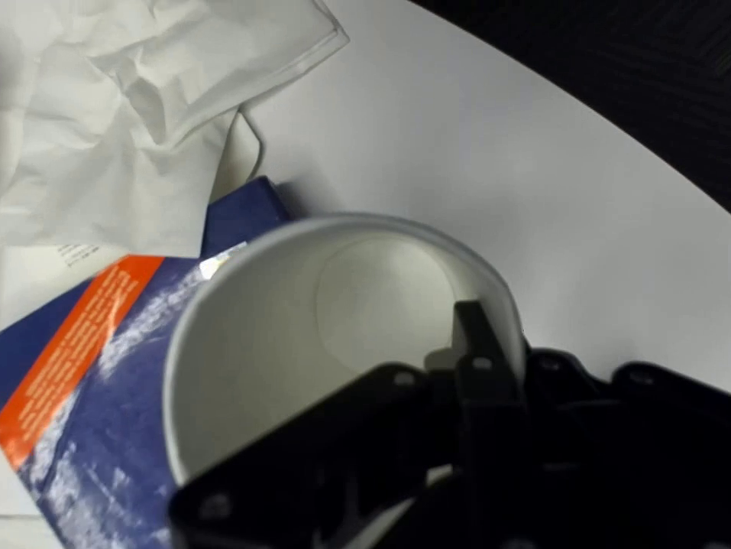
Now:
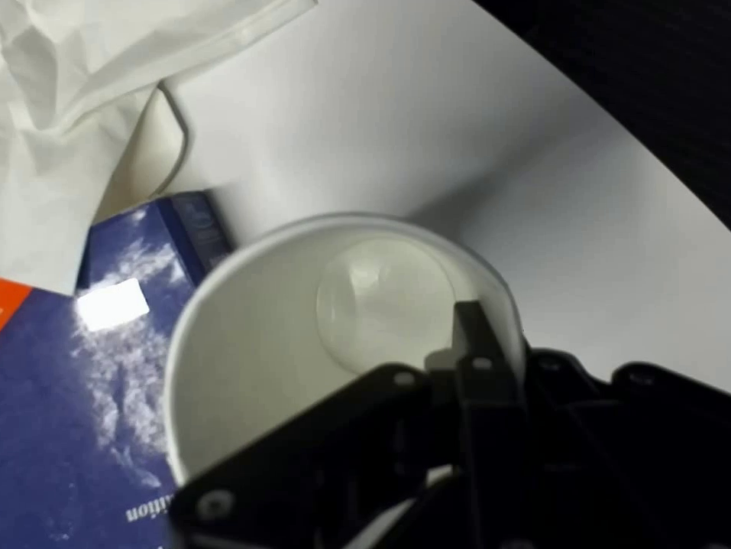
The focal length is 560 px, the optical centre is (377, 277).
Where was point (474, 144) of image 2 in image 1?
[479, 125]
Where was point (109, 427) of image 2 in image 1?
hidden
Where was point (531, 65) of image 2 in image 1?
[510, 66]
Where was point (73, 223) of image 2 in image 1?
[194, 205]
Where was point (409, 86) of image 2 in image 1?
[425, 90]
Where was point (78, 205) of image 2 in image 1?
[195, 192]
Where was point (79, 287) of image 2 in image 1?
[200, 254]
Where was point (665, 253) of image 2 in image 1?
[631, 187]
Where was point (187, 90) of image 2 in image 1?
[257, 112]
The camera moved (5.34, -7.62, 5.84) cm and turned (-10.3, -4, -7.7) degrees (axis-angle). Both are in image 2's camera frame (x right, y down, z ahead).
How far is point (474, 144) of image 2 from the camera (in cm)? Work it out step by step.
Same point in image 1: (479, 125)
Lens distortion: small
Without the rotation = (479, 125) rotated by (10.3, 4, 7.7) degrees = (557, 26)
Parallax in y = 26 - 144 = -118 px
Pixels from centre = 26 - 277 = -251 px
Depth = (focal length * move down - pixels from centre * move ahead) / parallax = (560 * (-7.62) - (-251) * 5.84) / (-118) = (-4267.2 - (-1465.84)) / (-118) = -2801.36 / (-118) = 23.7 cm
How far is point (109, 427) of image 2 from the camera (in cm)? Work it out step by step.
Same point in image 1: hidden, so can't triangulate
Depth by eye: about 22.9 cm
